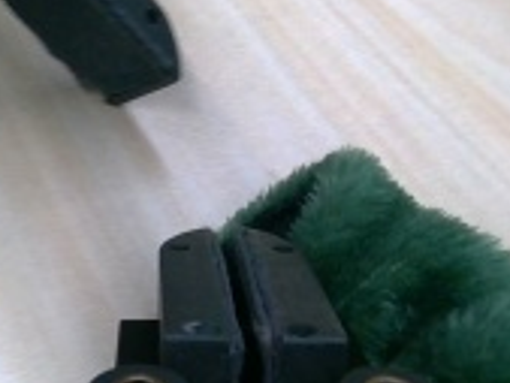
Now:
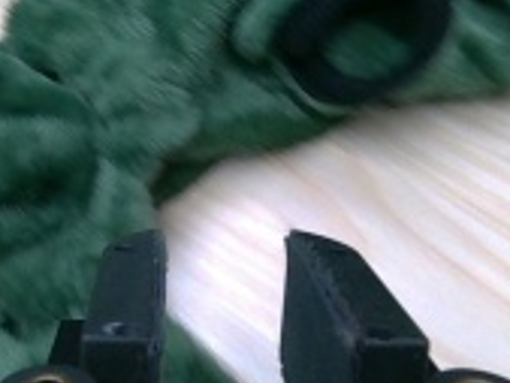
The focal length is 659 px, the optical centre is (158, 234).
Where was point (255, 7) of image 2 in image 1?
out of view
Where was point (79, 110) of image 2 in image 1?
out of view
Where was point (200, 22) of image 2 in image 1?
out of view
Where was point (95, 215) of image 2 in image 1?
out of view
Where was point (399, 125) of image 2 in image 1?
out of view
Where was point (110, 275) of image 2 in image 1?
on the gripper
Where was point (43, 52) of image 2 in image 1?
out of view
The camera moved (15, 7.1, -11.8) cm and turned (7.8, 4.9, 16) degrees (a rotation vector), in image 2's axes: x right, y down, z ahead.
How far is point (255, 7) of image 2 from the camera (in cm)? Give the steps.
Same point in image 1: out of view, so can't triangulate
Depth by eye ≈ 17.4 cm
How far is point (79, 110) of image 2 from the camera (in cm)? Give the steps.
Same point in image 1: out of view, so can't triangulate
Depth by eye ≈ 16.9 cm
